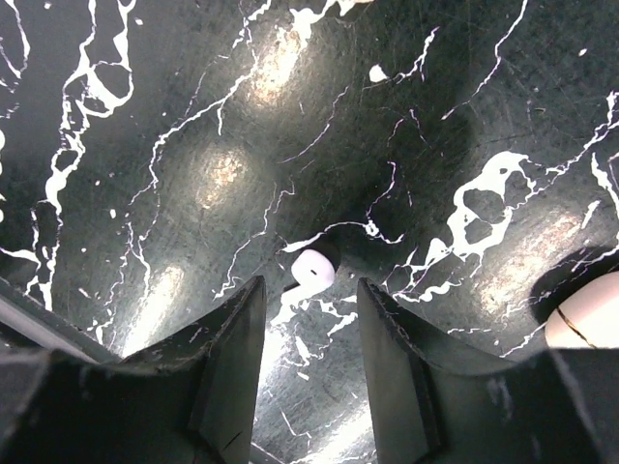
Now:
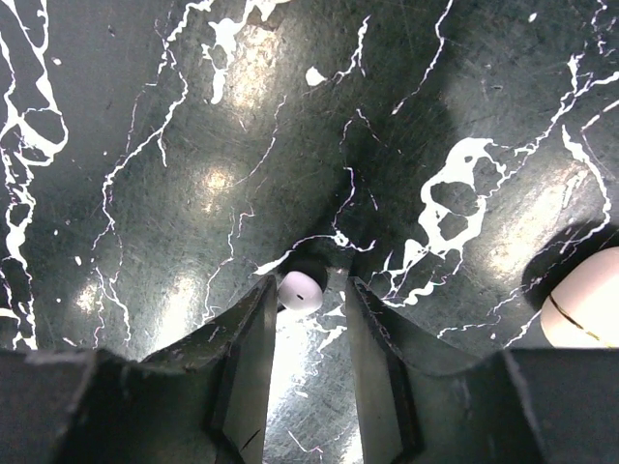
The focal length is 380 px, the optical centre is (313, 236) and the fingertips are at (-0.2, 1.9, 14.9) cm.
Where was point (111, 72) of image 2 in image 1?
[188, 40]
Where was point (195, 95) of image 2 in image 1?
[263, 73]
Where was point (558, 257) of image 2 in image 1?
[569, 275]
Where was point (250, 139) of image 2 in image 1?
[306, 122]
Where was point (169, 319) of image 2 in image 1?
[189, 284]
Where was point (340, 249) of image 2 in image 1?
[369, 238]
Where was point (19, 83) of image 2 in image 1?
[98, 36]
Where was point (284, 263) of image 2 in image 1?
[313, 244]
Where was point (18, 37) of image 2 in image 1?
out of view
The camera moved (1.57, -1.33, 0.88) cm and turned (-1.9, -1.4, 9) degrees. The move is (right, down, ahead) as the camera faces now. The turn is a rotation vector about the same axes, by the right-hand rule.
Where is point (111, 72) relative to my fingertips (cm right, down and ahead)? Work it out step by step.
In image 1: (188, 40)
Lens distortion: small
With the camera's turn undone = (188, 40) rotated by (1.9, 1.4, -9) degrees = (166, 47)
Parallax in x = 166 - 111 = 55 px
Pixels from centre = 166 - 313 = -147 px
Depth = (focal length · move right - pixels from centre · move ahead) / parallax = (380 · 1.57 - (-147) · 0.88) / 55 = (596.6 - (-129.36)) / 55 = 725.96 / 55 = 13.2 cm
Right of the camera = (x - centre x) · depth / focal length = (111 - 313) · 13.2 / 380 = -7.0 cm
Down from the camera = (y - centre y) · depth / focal length = (72 - 236) · 13.2 / 380 = -5.7 cm
Offset = (right, down, depth) - fingertips = (-7.0, -5.7, 13.2) - (-0.2, 1.9, 14.9) = (-6.8, -7.6, -1.7) cm
Would the fingertips close on that exact spot? no
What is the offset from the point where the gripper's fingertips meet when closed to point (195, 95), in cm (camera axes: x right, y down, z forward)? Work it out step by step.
In image 1: (263, 73)
Lens distortion: small
With the camera's turn undone = (263, 73) rotated by (1.9, 1.4, -9) degrees = (246, 68)
Parallax in x = 246 - 195 = 51 px
Pixels from centre = 246 - 313 = -67 px
Depth = (focal length · move right - pixels from centre · move ahead) / parallax = (380 · 1.57 - (-67) · 0.88) / 51 = (596.6 - (-58.96)) / 51 = 655.56 / 51 = 12.9 cm
Right of the camera = (x - centre x) · depth / focal length = (195 - 313) · 12.9 / 380 = -4.0 cm
Down from the camera = (y - centre y) · depth / focal length = (95 - 236) · 12.9 / 380 = -4.8 cm
Offset = (right, down, depth) - fingertips = (-4.0, -4.8, 12.9) - (-0.2, 1.9, 14.9) = (-3.8, -6.7, -2.0) cm
Would the fingertips close on that exact spot? no
